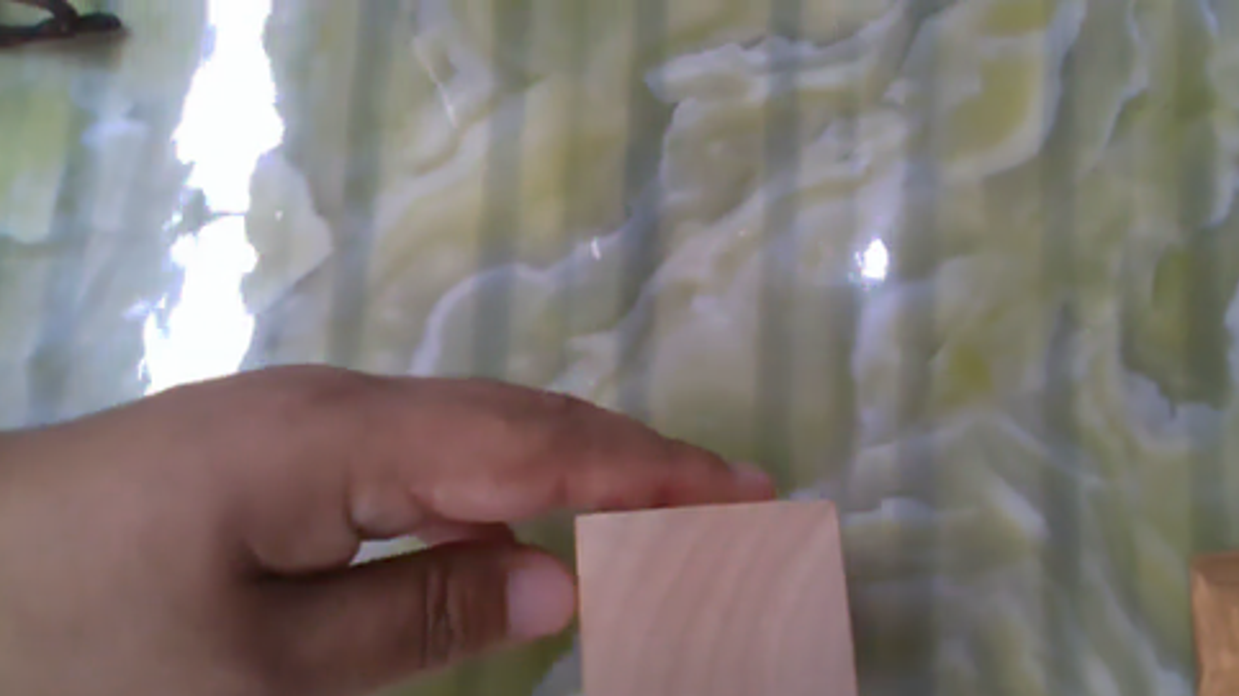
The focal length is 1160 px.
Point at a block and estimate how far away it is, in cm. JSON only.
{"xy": [715, 594], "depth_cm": 19.0}
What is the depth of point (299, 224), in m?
0.328
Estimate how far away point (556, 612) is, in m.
0.223
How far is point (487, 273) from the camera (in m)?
0.327
